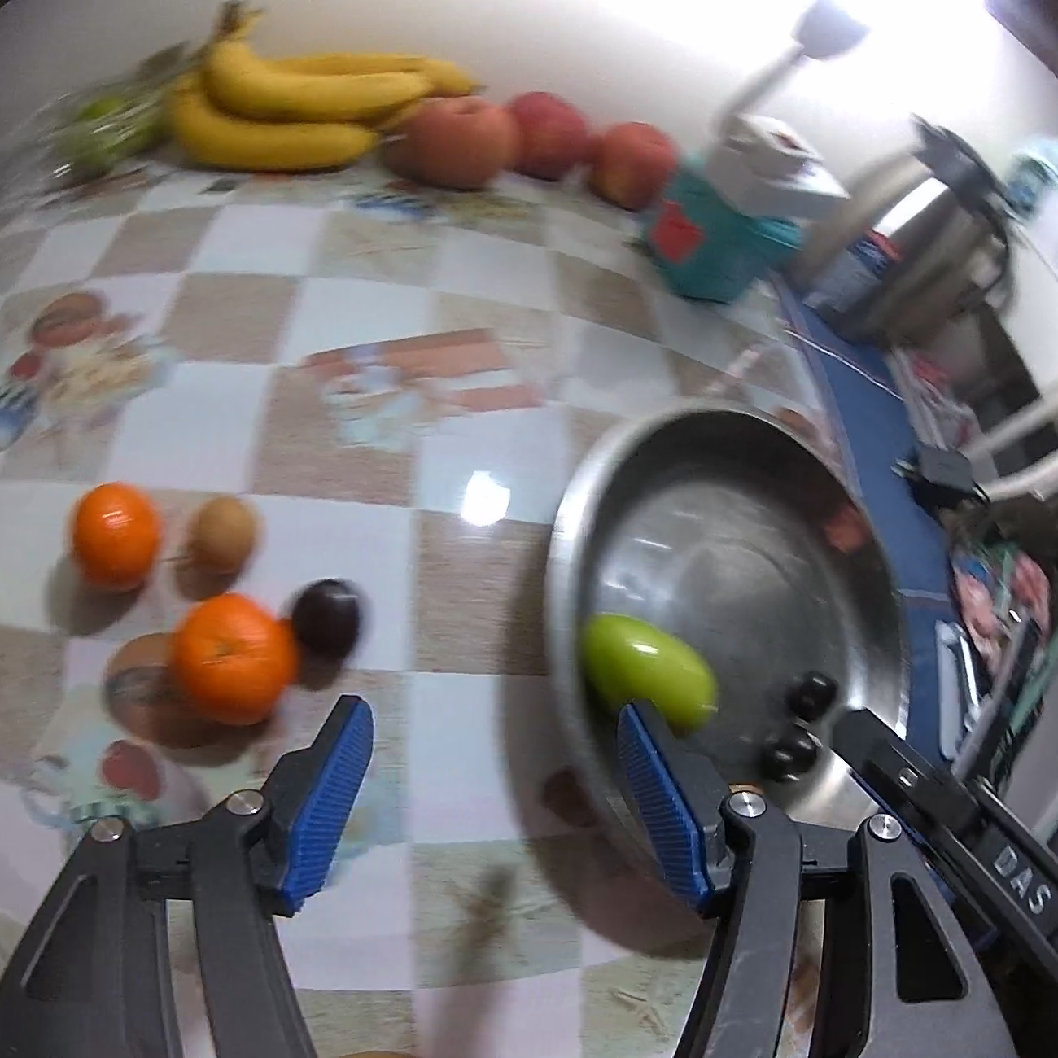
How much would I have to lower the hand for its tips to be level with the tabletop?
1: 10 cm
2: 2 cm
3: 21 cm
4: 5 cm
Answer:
4: 5 cm
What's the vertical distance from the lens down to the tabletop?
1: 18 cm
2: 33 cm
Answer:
1: 18 cm
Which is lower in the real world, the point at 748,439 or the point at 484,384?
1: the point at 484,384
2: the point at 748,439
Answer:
1: the point at 484,384
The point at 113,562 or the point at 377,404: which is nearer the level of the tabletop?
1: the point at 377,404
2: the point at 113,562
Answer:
1: the point at 377,404
